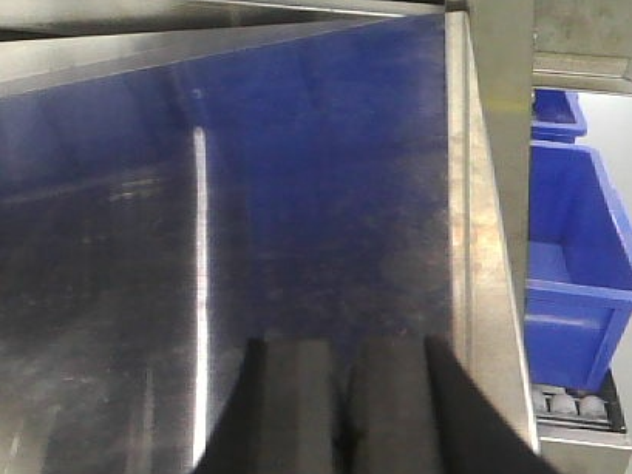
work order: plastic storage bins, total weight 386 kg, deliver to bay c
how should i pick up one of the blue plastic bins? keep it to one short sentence grip it firmly by the rim on opposite sides and keep it level as you lift.
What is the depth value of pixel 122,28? Pixel 122,28 has a depth from the camera of 60.3 cm.
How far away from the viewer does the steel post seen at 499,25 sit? The steel post seen at 499,25 has a depth from the camera of 54.7 cm.
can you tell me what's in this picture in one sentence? a shiny, scuffed metal surface with a blue reflection fills most of the view, with a metal post and blue plastic bins on the right and blurry dark gripper fingers at the bottom.
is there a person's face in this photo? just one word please no
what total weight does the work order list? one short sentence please the work order lists a total weight of 386 kg.
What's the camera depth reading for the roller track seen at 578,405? From the look of it, the roller track seen at 578,405 is 104.2 cm from the camera.
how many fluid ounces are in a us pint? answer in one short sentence there are 16 fluid ounces in a us pint.
